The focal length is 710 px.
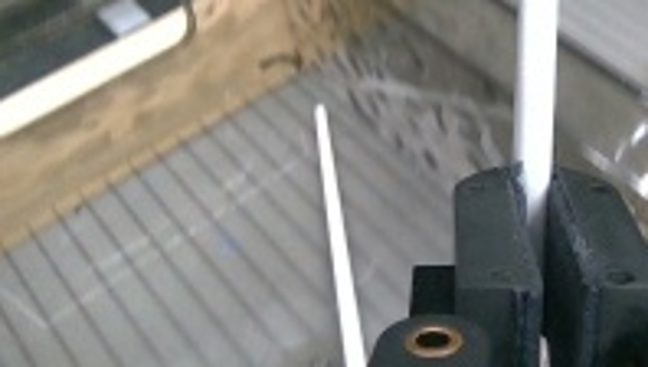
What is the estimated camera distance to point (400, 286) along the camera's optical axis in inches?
9.62

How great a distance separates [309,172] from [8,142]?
0.105 metres

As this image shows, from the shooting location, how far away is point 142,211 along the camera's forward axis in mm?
283

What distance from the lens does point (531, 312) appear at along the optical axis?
0.076 m

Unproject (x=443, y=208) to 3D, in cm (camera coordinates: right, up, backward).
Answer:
(4.4, -0.9, -26.1)

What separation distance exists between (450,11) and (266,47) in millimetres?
94

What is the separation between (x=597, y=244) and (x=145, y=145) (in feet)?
0.790

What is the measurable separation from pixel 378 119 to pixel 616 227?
19.6cm

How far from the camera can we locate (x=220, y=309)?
25.3 cm

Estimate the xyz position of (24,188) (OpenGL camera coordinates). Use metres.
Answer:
(-0.107, -0.002, -0.286)

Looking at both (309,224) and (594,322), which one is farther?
(309,224)

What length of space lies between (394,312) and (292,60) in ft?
0.409

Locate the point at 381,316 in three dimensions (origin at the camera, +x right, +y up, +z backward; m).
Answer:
(0.020, -0.045, -0.240)

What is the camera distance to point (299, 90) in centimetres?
30.6

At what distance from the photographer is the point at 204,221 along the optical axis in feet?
0.904

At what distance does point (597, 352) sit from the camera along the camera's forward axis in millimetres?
74

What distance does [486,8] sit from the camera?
0.712ft

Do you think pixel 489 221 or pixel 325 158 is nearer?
pixel 489 221

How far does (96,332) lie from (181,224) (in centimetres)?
4.6

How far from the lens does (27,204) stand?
28.8 cm

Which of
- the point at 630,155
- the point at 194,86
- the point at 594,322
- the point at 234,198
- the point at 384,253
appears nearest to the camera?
the point at 594,322

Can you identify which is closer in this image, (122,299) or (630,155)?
(630,155)

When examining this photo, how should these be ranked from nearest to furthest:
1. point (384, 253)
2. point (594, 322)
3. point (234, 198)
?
point (594, 322)
point (384, 253)
point (234, 198)
